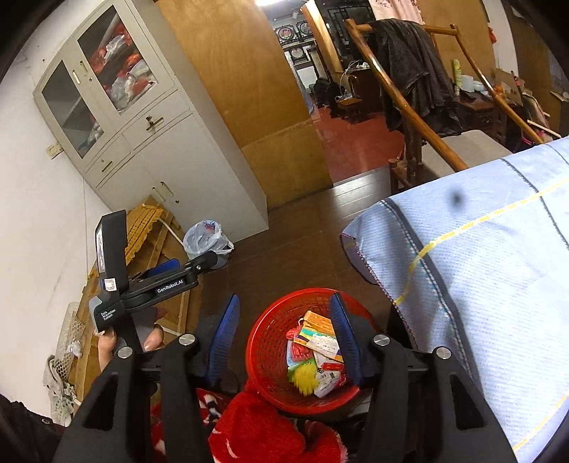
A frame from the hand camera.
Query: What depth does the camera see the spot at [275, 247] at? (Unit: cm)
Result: 130.5 centimeters
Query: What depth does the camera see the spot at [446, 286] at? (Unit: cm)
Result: 11.0 centimeters
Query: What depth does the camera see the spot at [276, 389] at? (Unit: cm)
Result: 31.5 centimeters
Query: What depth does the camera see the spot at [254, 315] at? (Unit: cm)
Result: 103.5 centimeters
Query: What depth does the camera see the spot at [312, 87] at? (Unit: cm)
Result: 336.0 centimeters
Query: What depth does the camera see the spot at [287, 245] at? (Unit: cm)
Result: 128.2 centimeters
